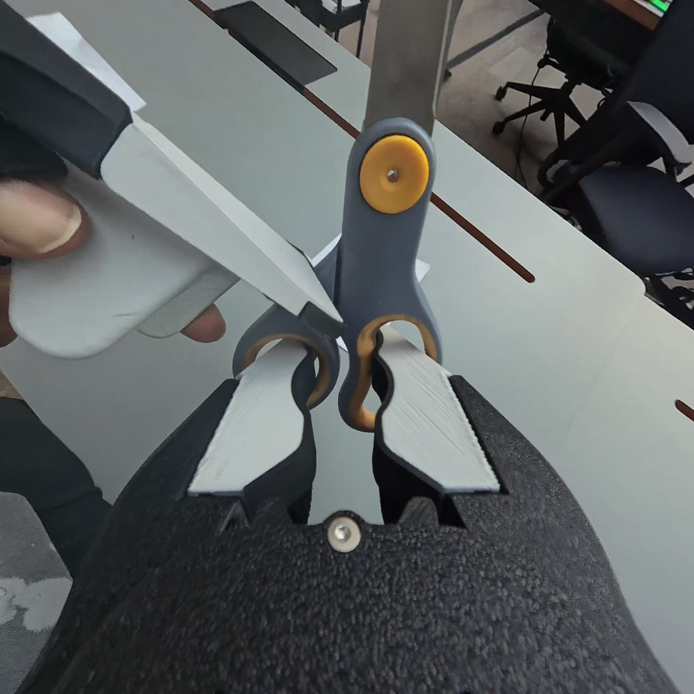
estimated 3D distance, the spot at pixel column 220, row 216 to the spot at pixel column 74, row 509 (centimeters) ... 34.6
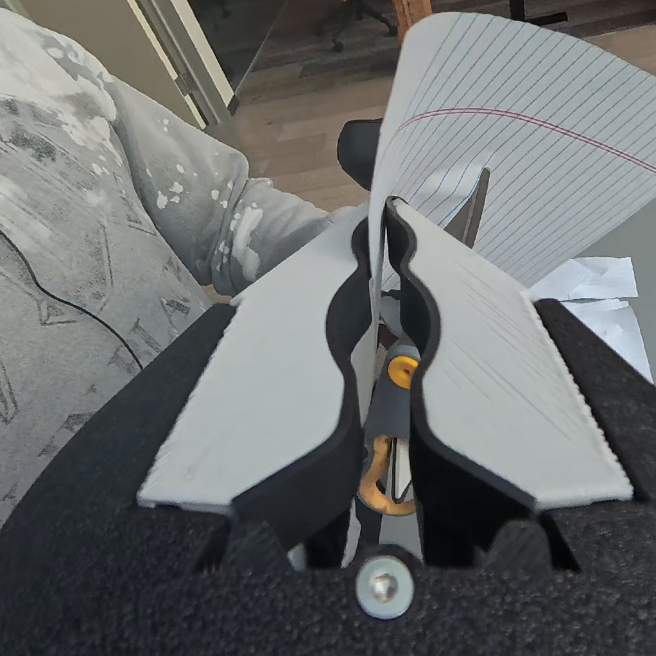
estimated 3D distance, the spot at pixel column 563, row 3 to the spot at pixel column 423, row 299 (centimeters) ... 366.7
